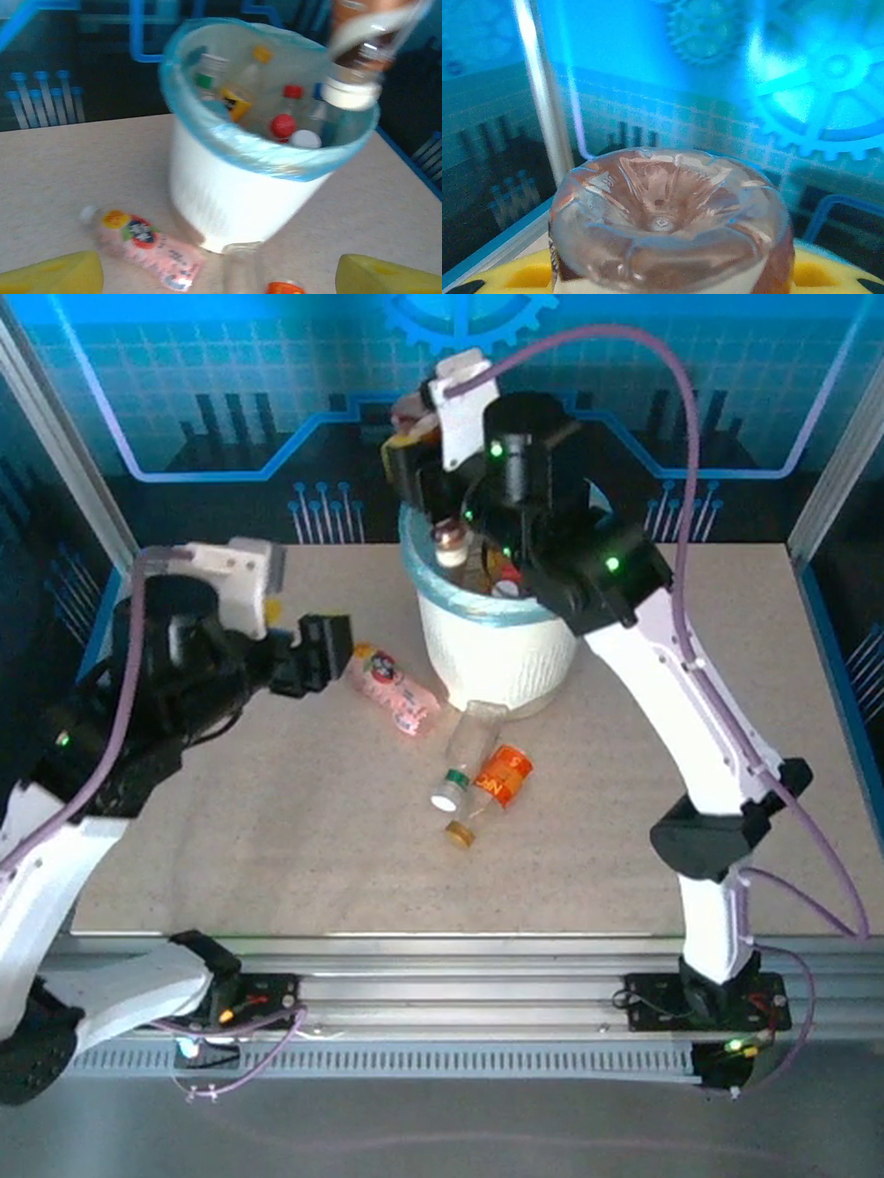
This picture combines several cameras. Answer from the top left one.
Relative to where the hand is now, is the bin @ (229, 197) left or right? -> Right.
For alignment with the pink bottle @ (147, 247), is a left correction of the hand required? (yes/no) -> Yes.
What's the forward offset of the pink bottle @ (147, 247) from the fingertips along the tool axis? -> Approximately 271 mm.
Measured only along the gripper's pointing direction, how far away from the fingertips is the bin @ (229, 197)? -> Approximately 259 mm.
